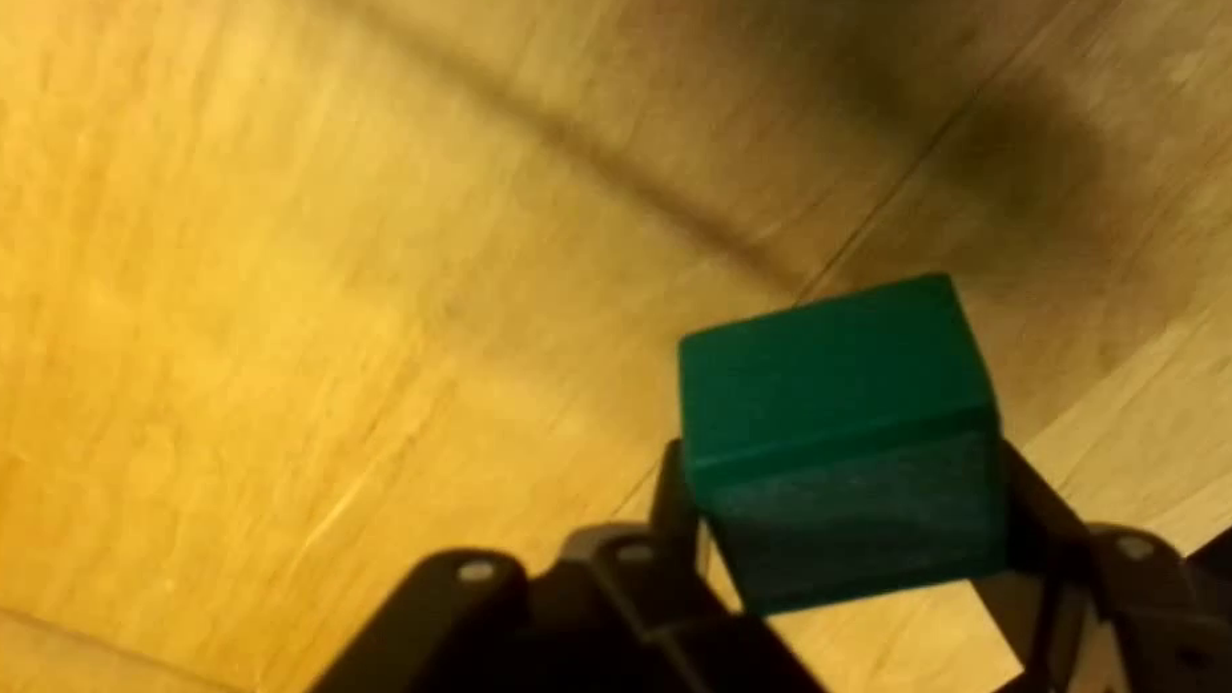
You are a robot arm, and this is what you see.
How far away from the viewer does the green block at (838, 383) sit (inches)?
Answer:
5.7 in
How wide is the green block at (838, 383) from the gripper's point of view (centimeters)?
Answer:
4.4 cm
